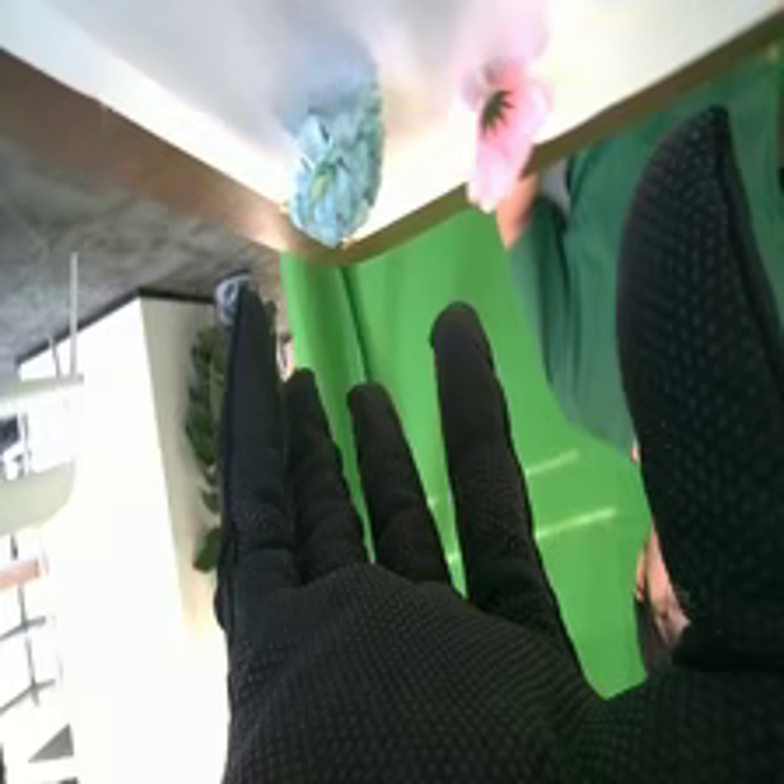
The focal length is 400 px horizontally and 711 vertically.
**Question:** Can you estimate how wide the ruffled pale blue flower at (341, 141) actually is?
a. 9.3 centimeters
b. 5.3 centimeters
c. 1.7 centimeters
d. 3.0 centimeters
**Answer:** d. 3.0 centimeters

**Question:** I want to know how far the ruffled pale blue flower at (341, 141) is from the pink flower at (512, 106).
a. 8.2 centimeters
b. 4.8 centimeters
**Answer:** a. 8.2 centimeters

